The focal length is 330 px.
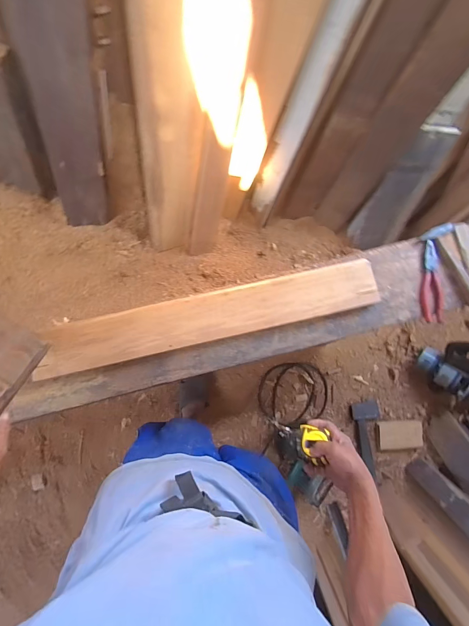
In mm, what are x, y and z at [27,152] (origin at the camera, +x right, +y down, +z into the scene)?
(-517, -399, 816)

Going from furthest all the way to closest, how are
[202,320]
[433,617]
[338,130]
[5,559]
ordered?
[5,559], [433,617], [338,130], [202,320]

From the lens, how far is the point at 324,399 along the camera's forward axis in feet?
4.344

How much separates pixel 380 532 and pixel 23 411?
0.696 metres

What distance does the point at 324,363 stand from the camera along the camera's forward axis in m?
1.317

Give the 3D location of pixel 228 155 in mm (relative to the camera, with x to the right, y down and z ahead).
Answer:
(-16, -425, 882)

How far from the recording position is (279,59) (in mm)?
707

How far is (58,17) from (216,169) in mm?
444

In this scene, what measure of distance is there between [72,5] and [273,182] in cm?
62.5

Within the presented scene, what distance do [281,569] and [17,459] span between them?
4.217ft

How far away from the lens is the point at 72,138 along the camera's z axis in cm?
74.0

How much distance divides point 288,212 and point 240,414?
0.803 meters

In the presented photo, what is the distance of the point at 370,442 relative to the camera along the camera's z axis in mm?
1290

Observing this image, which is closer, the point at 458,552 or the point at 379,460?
the point at 458,552

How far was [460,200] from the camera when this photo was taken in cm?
102.9

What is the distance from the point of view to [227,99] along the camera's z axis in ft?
2.500

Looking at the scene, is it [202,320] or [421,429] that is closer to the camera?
[202,320]

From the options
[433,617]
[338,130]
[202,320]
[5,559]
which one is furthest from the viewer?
[5,559]

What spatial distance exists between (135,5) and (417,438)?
5.134 feet

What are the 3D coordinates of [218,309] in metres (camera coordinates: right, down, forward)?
(-0.034, -0.007, 0.690)

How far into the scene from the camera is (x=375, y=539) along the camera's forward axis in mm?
480

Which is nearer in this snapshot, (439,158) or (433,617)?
(439,158)

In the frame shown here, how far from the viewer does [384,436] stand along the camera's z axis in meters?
1.306
